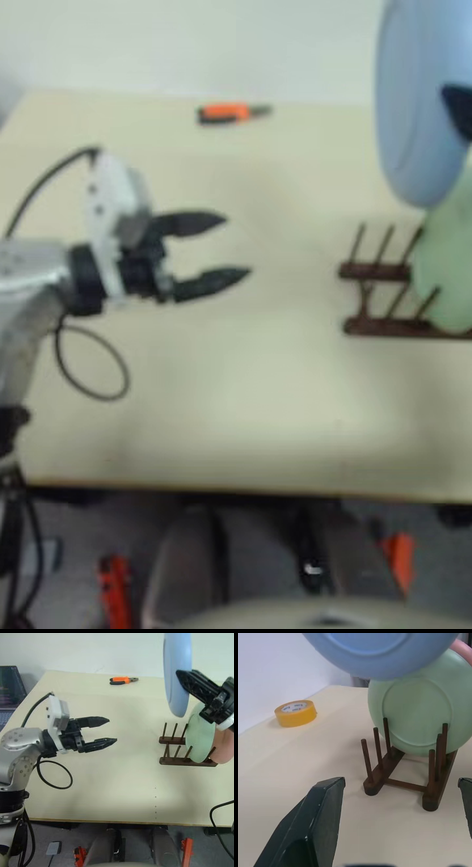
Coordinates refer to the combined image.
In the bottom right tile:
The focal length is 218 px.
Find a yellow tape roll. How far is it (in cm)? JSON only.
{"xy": [295, 712], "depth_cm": 55.6}
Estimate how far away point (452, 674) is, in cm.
26.4
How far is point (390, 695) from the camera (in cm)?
30.7
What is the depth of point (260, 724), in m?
0.60
